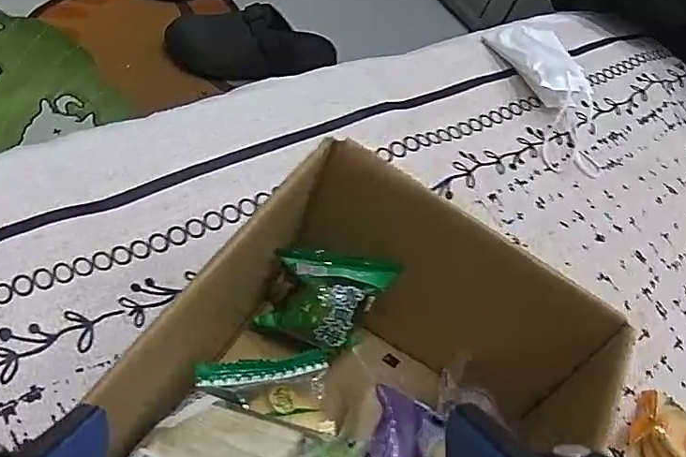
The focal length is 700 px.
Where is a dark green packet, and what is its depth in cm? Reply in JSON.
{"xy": [331, 296], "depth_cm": 30.0}
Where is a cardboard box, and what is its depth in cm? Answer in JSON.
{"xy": [471, 300], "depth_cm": 29.9}
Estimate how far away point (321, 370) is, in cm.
29.7
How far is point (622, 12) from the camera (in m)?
0.57
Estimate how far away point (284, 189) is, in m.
0.27
